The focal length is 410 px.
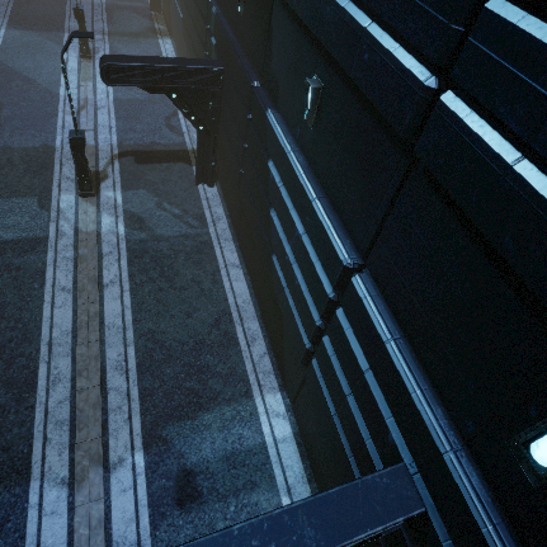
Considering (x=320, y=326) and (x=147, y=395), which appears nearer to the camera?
(x=320, y=326)

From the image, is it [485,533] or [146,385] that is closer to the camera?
[485,533]

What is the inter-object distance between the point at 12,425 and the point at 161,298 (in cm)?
450

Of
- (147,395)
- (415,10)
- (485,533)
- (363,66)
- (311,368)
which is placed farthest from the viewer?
(147,395)

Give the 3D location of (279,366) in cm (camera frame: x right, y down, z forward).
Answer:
(20, 250, 1166)

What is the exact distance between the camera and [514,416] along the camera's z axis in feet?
13.7

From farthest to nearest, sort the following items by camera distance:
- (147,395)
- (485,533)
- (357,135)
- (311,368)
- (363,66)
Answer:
(147,395), (311,368), (357,135), (363,66), (485,533)

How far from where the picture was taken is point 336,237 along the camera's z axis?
6.93 meters

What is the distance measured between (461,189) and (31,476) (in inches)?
405

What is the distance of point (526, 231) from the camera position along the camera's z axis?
11.2 feet

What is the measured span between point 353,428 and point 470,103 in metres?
5.57

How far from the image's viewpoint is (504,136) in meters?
3.54

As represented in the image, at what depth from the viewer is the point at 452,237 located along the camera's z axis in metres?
4.53

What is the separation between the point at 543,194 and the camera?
3183 mm

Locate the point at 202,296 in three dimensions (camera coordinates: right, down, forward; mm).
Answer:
(-2174, 646, 12862)

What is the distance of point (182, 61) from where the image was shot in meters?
11.9

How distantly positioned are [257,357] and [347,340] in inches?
210

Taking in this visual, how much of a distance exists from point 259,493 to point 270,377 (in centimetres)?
271

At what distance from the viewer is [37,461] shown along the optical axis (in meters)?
9.67

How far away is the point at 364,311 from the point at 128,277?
8.81 metres

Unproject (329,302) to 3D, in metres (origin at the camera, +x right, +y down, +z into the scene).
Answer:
(1.03, 0.50, 7.51)

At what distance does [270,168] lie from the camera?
945 cm

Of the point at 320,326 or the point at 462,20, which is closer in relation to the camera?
the point at 462,20
